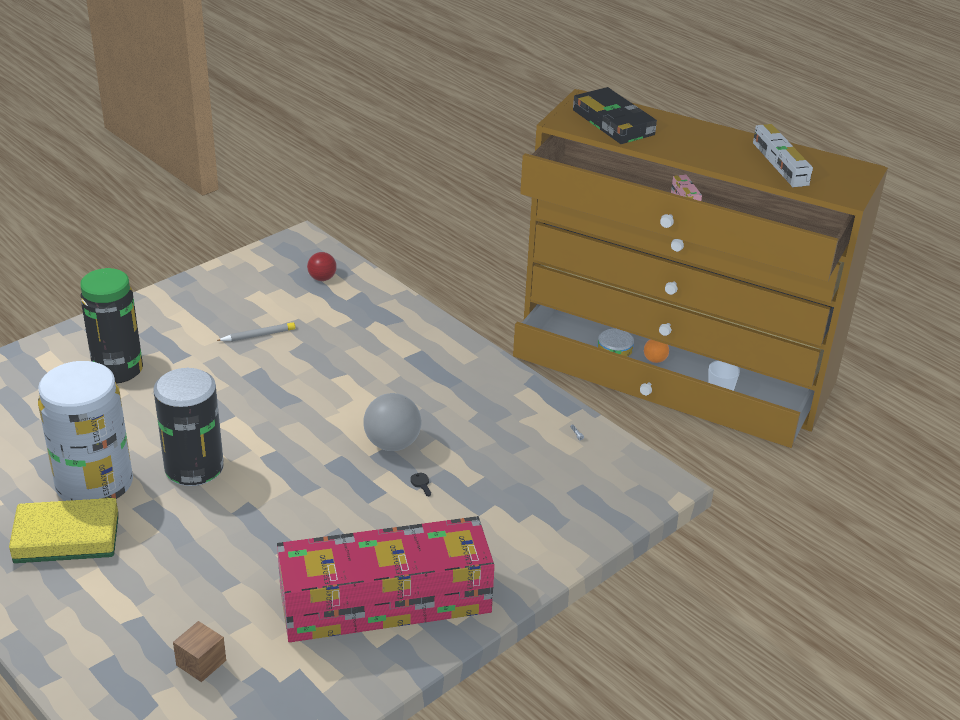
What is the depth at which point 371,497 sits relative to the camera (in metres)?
1.53

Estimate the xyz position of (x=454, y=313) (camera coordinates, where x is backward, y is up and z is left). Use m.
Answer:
(-3.422, 0.116, 0.064)

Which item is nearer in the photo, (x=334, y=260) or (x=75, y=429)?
(x=75, y=429)

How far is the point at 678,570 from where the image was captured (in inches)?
107.84

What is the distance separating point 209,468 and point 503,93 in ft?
10.07

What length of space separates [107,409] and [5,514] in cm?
17.6

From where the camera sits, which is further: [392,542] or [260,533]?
[260,533]

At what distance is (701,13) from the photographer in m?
4.99

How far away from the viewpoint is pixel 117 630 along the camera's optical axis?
53.64 inches

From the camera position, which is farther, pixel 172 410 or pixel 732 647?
pixel 732 647

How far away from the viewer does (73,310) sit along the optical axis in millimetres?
3375

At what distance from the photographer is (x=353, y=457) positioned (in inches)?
62.26

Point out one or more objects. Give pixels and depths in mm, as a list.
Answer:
- ball [321, 266]: 1841 mm
- cube [199, 651]: 1301 mm

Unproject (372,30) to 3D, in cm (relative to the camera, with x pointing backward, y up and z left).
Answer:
(-476.4, 114.2, 37.3)

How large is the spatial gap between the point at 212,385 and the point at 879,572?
1720 mm

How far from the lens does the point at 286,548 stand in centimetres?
136.3

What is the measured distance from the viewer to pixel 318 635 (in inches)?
53.54

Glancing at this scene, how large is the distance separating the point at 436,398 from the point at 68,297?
6.585ft
